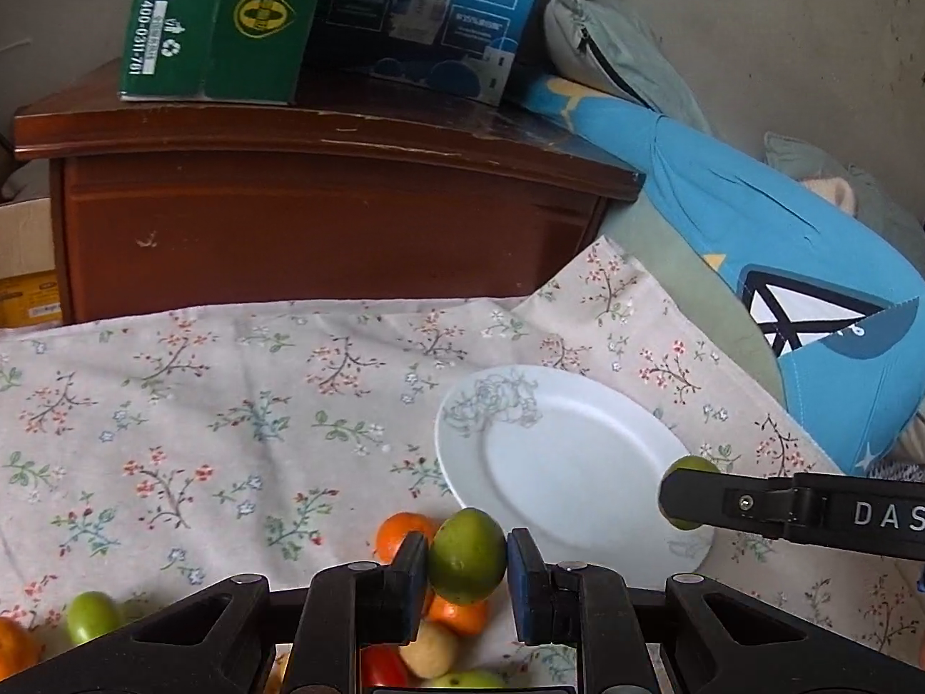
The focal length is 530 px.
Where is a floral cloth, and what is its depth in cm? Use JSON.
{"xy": [143, 461], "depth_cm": 26.6}
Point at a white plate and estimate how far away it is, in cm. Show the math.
Position in the image: (540, 448)
Endpoints: (452, 390), (704, 557)
Size in the image = sqrt((704 - 452)^2 + (557 - 390)^2) = 302 px
Physical size: about 20.9 cm
Distance from the camera = focal length * physical size / size in the image = 530 * 20.9 / 302 = 36.7 cm
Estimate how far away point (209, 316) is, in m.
0.36
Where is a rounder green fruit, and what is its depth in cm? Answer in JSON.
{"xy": [477, 677], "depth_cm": 21.3}
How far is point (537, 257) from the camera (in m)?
0.47
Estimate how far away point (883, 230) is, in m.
1.05
